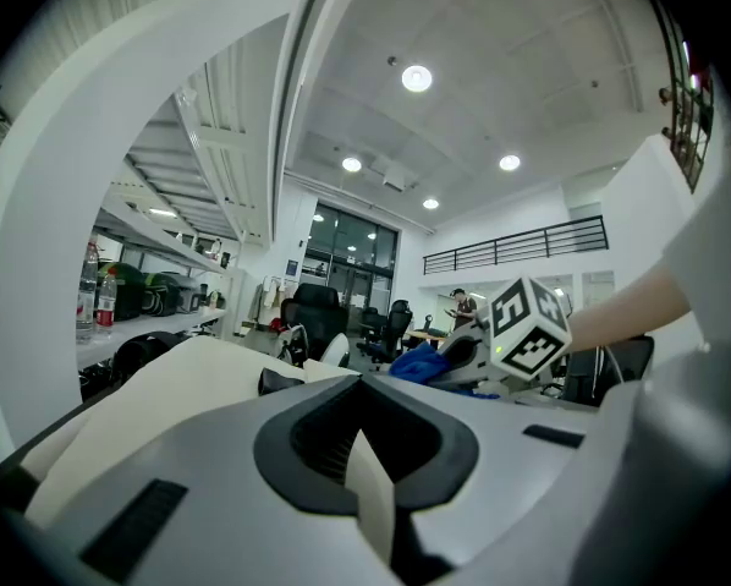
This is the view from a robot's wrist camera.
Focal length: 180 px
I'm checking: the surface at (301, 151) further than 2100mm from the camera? yes
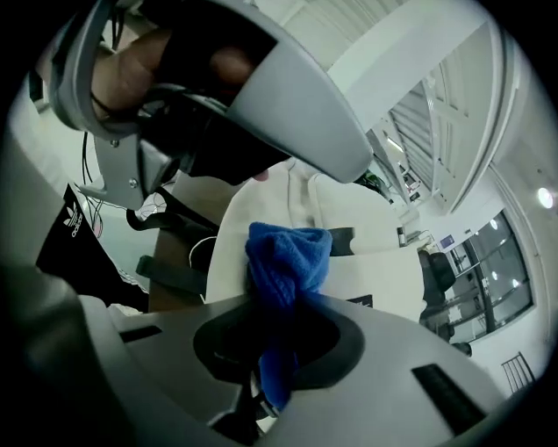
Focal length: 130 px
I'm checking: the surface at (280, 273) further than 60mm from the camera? yes
